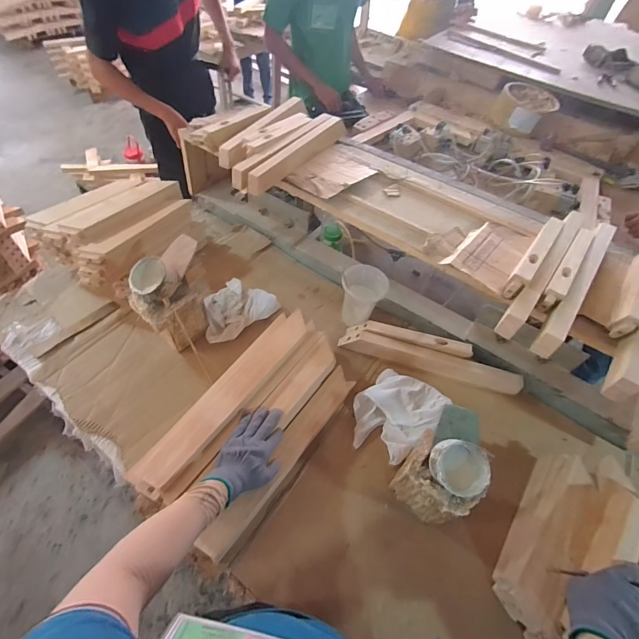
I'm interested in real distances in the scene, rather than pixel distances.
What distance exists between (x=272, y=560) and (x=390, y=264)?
181.5 cm

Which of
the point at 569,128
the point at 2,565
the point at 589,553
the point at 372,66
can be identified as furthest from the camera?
the point at 372,66

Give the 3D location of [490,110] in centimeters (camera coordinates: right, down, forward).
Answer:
(74.9, -91.5, 160.6)

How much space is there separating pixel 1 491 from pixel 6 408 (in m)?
0.323

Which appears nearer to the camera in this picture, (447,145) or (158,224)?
(158,224)

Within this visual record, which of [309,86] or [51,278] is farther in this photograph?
[309,86]

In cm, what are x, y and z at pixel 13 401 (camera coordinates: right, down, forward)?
(-130.0, 34.9, 139.7)

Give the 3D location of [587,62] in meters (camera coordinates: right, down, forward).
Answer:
(1.366, -1.309, 1.903)

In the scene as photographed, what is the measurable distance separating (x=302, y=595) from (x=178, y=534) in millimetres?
306

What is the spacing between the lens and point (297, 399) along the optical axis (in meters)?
0.684

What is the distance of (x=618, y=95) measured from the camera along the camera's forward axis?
1650 millimetres

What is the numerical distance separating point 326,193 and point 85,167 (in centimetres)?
220.9

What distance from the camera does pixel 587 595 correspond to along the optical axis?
455 mm

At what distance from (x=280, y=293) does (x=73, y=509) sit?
46.57 inches

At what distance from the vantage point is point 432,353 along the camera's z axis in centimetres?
88.1

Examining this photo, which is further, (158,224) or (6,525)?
(6,525)

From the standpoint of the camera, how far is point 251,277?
1029mm

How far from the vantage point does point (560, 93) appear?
5.256 feet

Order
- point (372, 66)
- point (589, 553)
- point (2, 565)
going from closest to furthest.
point (589, 553) < point (2, 565) < point (372, 66)

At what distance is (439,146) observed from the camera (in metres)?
1.409

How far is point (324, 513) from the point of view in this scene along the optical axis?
2.158 ft

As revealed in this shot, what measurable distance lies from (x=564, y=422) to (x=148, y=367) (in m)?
1.024

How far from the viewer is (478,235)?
0.818 metres
